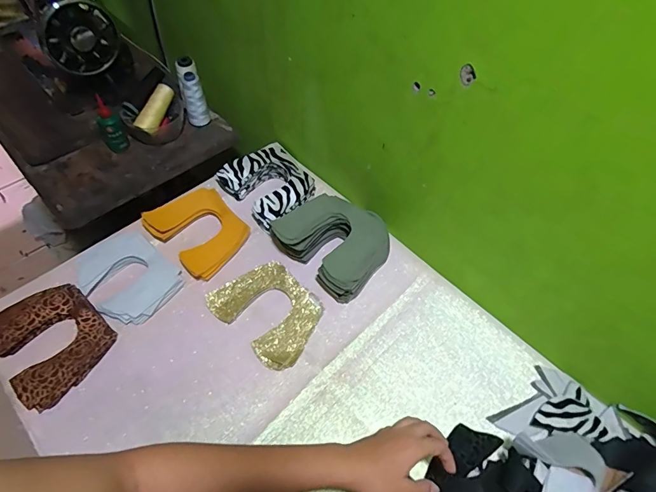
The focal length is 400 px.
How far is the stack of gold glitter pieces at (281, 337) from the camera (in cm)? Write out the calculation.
Edges: (216, 289), (293, 365)
Real span ≈ 17.2 cm
Span in the image = √((293 - 216)² + (365 - 289)²) = 108 px
Depth = focal length · real span / span in the image = 400 · 17.2 / 108 = 63.7 cm
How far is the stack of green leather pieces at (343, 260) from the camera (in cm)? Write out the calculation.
Edges: (276, 219), (358, 294)
Real span ≈ 19.0 cm
Span in the image = √((358 - 276)² + (294 - 219)²) = 111 px
Depth = focal length · real span / span in the image = 400 · 19.0 / 111 = 68.5 cm
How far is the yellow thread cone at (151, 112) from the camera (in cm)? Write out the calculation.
Edges: (169, 86), (142, 130)
Real span ≈ 10.6 cm
Span in the image = √((169 - 142)² + (130 - 86)²) = 52 px
Depth = focal length · real span / span in the image = 400 · 10.6 / 52 = 81.5 cm
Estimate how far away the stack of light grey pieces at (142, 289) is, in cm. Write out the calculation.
Edges: (92, 246), (155, 313)
Real span ≈ 14.6 cm
Span in the image = √((155 - 92)² + (313 - 246)²) = 92 px
Depth = focal length · real span / span in the image = 400 · 14.6 / 92 = 63.5 cm
